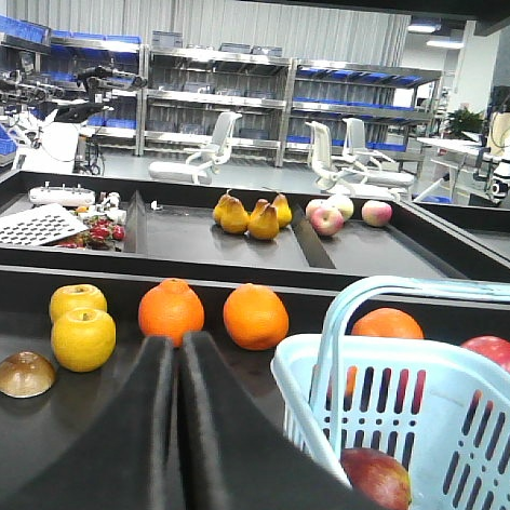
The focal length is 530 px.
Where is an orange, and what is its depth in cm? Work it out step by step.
Pixel: (255, 313)
Endpoints: (255, 284), (255, 349)
Apparent size = 349 - 284 = 65 px
True size: about 9.1 cm
Distance = focal length * true size / apparent size = 530 * 9.1 / 65 = 74.2 cm
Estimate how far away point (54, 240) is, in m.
1.074
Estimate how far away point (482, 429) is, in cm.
46.3
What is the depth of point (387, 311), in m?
0.744
